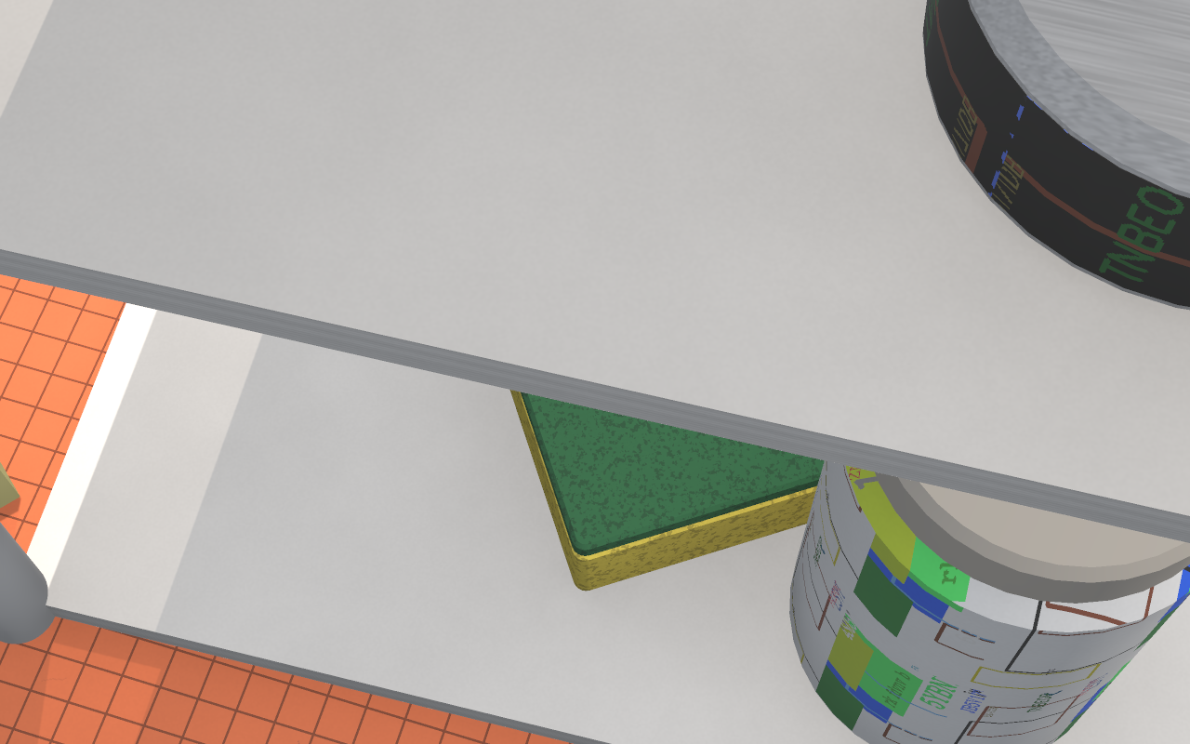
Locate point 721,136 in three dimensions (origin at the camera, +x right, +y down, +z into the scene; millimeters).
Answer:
(18, -34, 272)

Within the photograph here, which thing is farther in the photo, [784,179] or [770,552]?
[770,552]

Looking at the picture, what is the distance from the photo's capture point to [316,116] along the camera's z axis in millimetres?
274

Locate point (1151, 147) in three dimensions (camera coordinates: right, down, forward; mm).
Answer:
(69, -28, 232)

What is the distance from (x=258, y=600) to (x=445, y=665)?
48mm

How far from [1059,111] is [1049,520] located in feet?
0.329

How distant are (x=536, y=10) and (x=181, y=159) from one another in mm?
57

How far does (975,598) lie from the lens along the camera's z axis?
33.0 cm

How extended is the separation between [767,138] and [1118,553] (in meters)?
0.099

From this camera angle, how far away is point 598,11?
0.281 m

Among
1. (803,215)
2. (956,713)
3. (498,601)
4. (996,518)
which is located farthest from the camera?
(498,601)

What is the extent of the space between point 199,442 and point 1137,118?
0.949 ft

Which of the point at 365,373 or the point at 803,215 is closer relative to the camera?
the point at 803,215

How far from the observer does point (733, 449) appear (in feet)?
1.409

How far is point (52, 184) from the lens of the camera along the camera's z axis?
0.269m

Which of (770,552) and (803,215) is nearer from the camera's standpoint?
(803,215)

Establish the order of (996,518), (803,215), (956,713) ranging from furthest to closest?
(956,713), (996,518), (803,215)

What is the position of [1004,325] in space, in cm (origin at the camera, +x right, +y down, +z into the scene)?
(5.6, -0.6, 25.9)

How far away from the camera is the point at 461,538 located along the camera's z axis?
17.87 inches

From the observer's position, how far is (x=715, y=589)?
1.471 ft

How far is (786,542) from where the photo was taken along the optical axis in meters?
0.453

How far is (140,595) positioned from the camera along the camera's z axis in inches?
17.64
